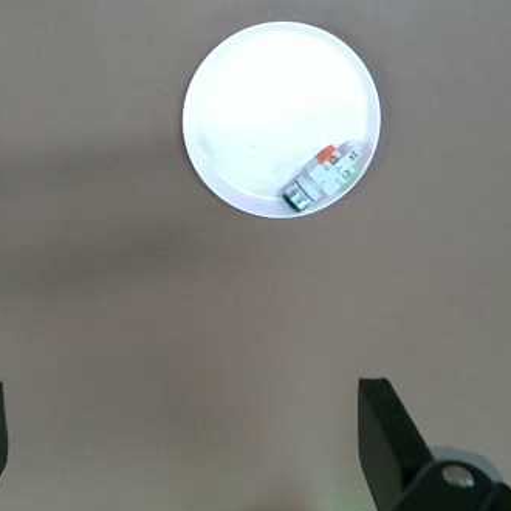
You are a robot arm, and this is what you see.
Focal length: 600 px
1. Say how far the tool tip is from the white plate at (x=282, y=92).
0.434 metres.
